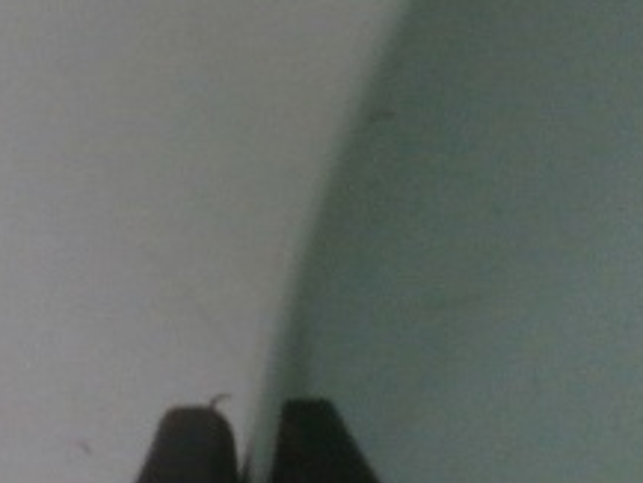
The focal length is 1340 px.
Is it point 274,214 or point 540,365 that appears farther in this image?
point 274,214

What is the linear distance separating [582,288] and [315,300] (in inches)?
1.16

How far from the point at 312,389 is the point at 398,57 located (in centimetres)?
3.9

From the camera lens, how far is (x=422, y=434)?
14.9cm

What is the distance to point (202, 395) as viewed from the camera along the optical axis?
19.3cm

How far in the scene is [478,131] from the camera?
0.487 feet

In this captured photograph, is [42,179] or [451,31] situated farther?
[42,179]

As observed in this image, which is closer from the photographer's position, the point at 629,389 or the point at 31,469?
the point at 629,389

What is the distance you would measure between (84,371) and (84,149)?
31 mm

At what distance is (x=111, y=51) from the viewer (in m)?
0.184

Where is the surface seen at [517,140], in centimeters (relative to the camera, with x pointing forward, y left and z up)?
(14.9, -2.1, 1.1)

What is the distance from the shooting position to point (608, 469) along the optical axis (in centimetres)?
15.6

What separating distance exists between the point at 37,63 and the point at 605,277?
8.1 cm

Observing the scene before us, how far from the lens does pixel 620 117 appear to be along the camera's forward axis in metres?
0.152

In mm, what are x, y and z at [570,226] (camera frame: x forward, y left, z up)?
(152, -27, 2)

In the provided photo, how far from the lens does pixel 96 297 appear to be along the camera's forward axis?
18.6 centimetres

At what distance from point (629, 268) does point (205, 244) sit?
0.201 feet

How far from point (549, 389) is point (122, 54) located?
0.075m

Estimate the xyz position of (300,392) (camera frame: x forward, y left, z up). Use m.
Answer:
(0.146, 0.002, -0.016)

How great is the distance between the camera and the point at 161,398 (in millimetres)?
191

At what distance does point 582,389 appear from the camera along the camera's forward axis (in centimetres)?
15.4
